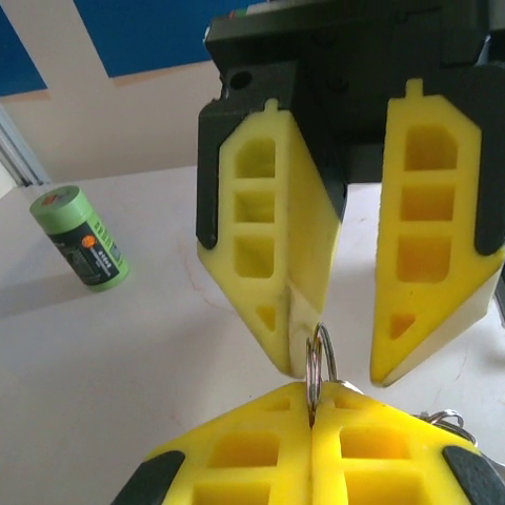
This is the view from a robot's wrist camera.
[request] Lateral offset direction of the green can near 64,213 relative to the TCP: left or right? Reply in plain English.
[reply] The lateral correction needed for the green can near 64,213 is to the left.
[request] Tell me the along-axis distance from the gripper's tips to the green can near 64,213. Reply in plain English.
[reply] The remaining forward travel before the fingers are even with the green can near 64,213 is 29.5 centimetres.
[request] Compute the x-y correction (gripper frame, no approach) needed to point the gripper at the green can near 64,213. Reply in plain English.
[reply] The in-plane displacement from the gripper axis to the green can near 64,213 amounts to 23.3 centimetres to the left and 6.3 centimetres down.
